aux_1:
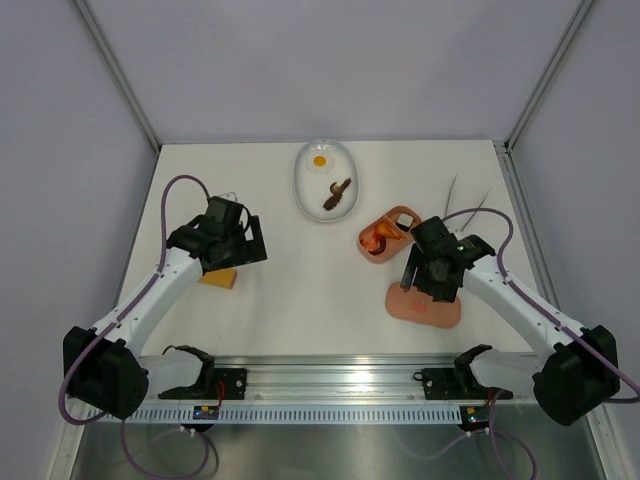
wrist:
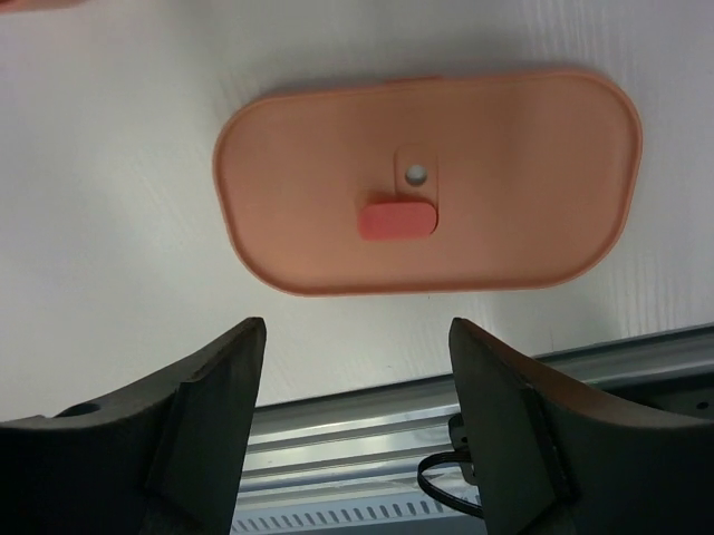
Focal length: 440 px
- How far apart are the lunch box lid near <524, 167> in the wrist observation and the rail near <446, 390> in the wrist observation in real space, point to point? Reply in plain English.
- Between the lunch box lid near <524, 167> in the wrist observation and the rail near <446, 390> in the wrist observation, the distance is 15.0 centimeters.
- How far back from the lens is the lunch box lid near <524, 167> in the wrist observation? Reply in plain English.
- The picture puts the lunch box lid near <524, 167> in the wrist observation at a depth of 19.6 centimeters.
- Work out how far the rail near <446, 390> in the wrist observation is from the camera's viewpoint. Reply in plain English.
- The estimated depth of the rail near <446, 390> in the wrist observation from the camera is 27.9 centimeters.
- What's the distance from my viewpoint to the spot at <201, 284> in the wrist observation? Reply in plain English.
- The spot at <201, 284> in the wrist observation is at a depth of 25.0 centimeters.
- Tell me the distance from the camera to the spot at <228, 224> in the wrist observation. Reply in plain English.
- The distance between the camera and the spot at <228, 224> in the wrist observation comes out to 21.7 centimeters.
